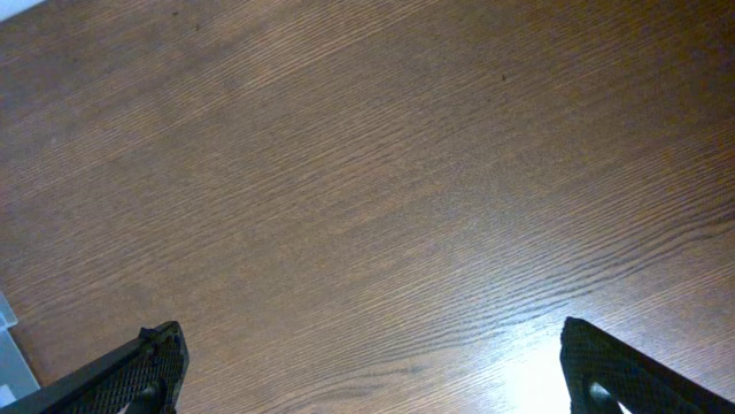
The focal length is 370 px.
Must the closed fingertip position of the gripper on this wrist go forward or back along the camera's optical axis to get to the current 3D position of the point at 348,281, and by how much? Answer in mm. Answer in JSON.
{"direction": "forward", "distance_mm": 221}

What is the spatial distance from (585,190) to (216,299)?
12.82 inches

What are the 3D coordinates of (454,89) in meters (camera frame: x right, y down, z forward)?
(0.076, -0.098, 0.313)

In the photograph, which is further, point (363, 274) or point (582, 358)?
point (363, 274)

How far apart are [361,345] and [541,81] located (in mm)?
270

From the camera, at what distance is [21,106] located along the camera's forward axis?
0.324 meters

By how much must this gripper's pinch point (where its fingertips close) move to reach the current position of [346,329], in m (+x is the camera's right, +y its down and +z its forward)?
(-0.015, 0.070, 0.221)

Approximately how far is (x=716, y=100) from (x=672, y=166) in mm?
65

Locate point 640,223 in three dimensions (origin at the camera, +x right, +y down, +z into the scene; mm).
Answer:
(231, 15, 309)

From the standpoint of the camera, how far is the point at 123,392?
0.244 ft

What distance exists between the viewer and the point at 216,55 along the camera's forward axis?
0.319 m

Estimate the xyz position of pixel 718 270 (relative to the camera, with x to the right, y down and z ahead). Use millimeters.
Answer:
(295, 54, 308)

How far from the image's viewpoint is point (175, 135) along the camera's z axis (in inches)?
12.59

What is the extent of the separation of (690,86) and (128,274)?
0.503 m

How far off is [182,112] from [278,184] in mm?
105

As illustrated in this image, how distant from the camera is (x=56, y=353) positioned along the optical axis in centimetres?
32.3

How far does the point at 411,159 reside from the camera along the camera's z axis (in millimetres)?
314

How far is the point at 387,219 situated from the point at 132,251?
0.222 m

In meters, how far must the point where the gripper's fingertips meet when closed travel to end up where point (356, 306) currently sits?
0.226

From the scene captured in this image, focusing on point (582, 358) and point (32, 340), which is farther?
point (32, 340)

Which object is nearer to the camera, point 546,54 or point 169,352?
point 169,352

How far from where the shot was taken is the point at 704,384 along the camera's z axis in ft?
1.010

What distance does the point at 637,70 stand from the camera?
0.309 metres

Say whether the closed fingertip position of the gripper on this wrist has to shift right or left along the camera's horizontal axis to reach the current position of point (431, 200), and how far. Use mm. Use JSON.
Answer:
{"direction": "right", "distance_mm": 57}

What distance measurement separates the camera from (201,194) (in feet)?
1.047
